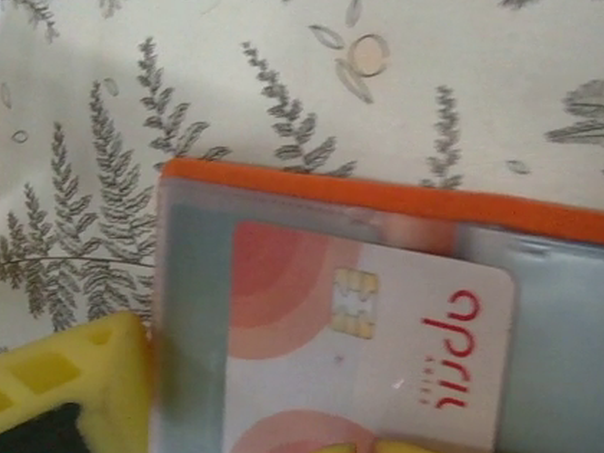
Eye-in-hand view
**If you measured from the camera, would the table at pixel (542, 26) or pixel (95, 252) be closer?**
The table at pixel (542, 26).

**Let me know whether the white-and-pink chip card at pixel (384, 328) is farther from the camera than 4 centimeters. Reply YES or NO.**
YES.

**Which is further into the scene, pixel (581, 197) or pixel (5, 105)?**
Pixel (5, 105).

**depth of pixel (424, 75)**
9.6 centimeters.

